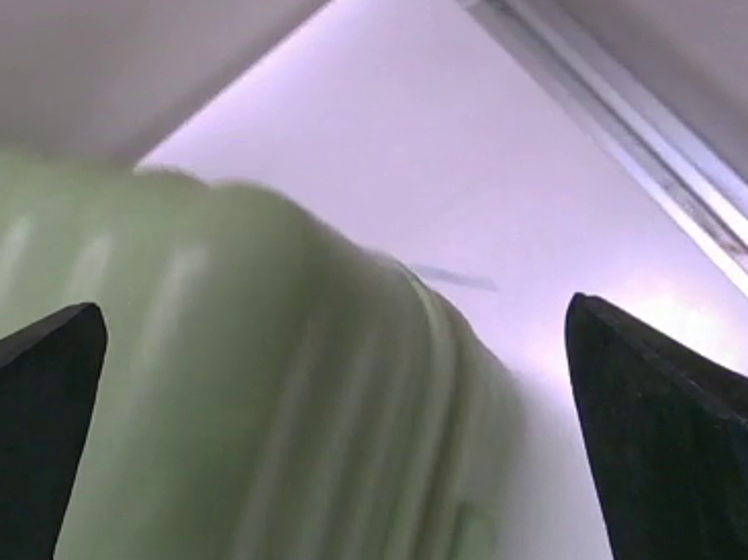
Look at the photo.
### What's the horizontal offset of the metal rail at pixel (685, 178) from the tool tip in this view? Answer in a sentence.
Lining my fingers up with the metal rail at pixel (685, 178) takes a sideways move of 17.0 centimetres right.

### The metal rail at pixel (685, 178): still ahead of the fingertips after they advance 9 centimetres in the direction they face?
yes

